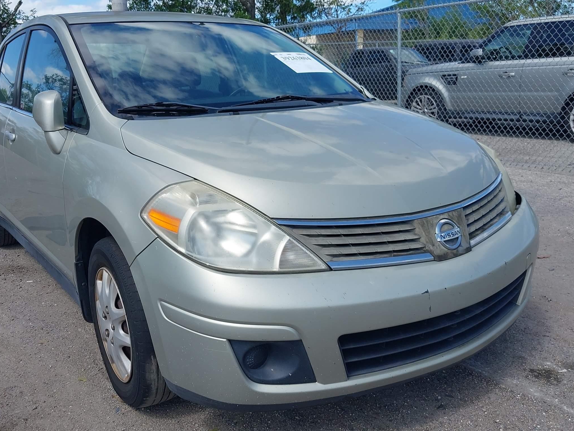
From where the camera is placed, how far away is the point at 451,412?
2.56 meters

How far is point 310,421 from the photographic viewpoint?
2.52 metres

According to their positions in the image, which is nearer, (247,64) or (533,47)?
(247,64)

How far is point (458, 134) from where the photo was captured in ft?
9.92

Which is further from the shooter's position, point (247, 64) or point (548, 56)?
point (548, 56)

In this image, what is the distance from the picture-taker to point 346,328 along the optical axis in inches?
80.3

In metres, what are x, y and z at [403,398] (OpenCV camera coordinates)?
(0.50, 0.79, 2.66)

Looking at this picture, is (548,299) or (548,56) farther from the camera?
(548,56)

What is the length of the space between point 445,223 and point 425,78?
740 cm

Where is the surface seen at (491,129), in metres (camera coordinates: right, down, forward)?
(3.15, -1.32, 9.43)

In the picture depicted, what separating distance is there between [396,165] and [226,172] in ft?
2.23

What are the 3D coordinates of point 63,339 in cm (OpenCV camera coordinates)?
(-123, 68, 329)

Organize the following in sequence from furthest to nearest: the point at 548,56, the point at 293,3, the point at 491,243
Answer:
the point at 293,3, the point at 548,56, the point at 491,243

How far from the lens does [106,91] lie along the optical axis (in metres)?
2.80

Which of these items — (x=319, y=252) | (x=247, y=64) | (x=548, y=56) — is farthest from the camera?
(x=548, y=56)

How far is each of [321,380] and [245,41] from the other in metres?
2.21

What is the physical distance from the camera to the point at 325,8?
1942 centimetres

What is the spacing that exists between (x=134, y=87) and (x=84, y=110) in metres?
0.26

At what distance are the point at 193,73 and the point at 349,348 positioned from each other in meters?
1.73

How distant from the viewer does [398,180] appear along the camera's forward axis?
7.52 feet

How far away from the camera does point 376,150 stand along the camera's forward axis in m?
2.51

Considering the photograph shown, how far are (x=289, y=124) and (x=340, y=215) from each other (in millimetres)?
762

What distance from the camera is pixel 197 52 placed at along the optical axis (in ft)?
10.8
